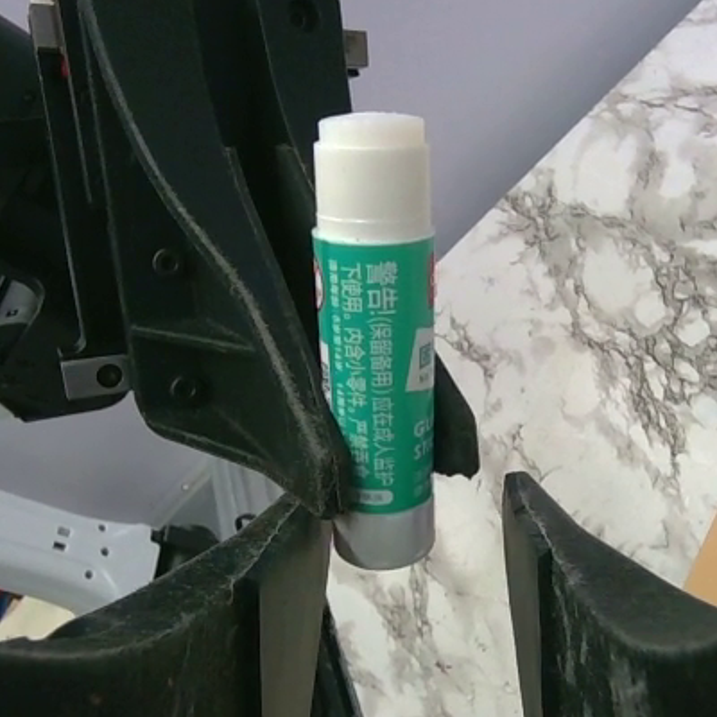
As far as I can tell, the green glue stick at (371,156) is 10 cm from the camera.
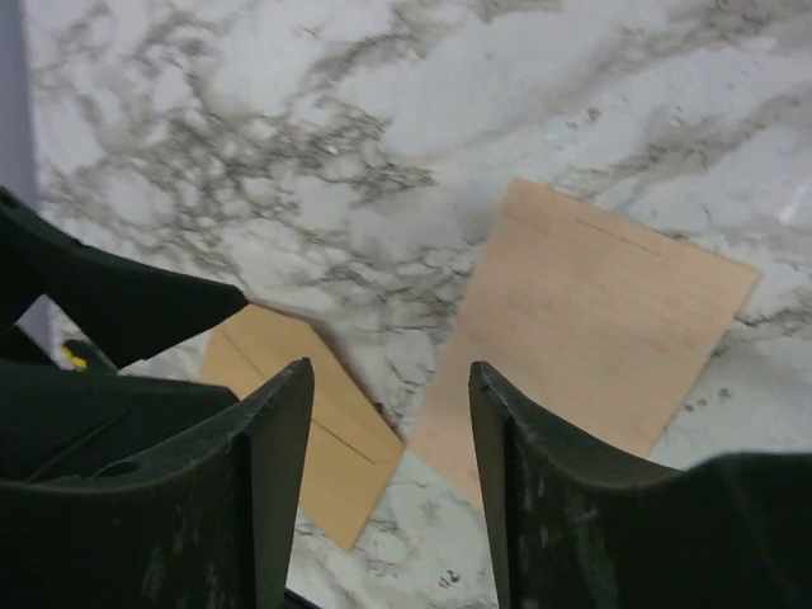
As far as I can tell, the envelope at (353,449) is 40 cm from the camera.
